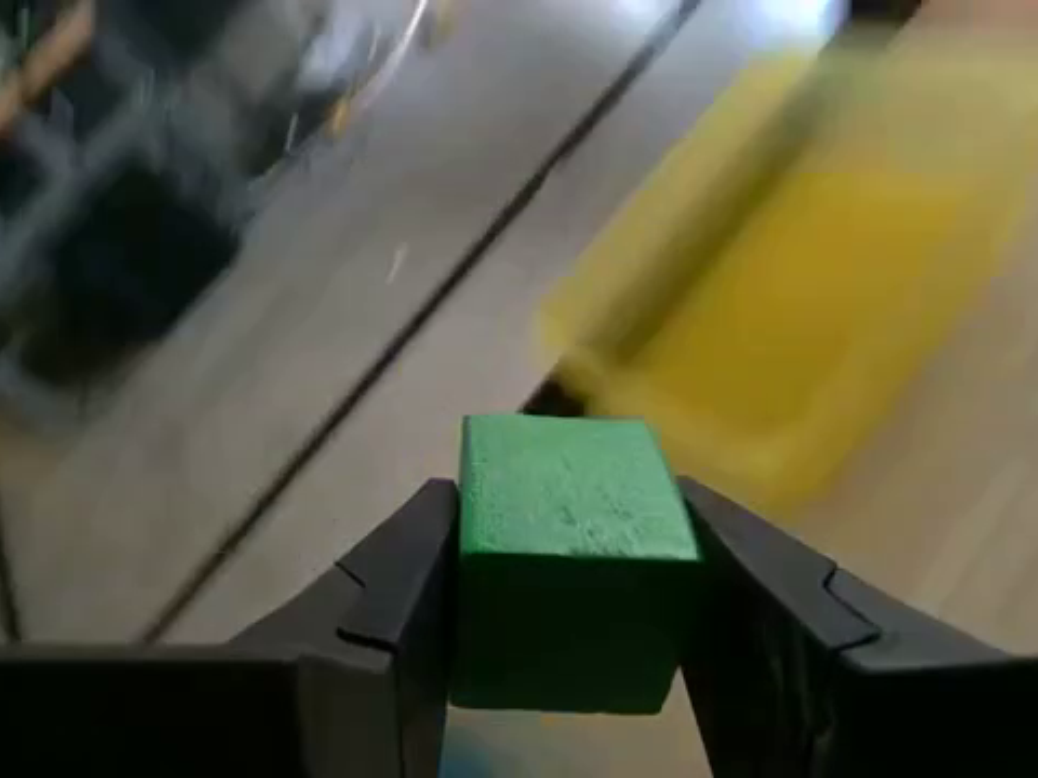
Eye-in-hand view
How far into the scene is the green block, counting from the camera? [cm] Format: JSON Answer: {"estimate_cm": 8.0}
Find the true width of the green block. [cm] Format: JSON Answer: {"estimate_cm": 2.8}
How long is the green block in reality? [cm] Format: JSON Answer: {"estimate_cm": 3.9}
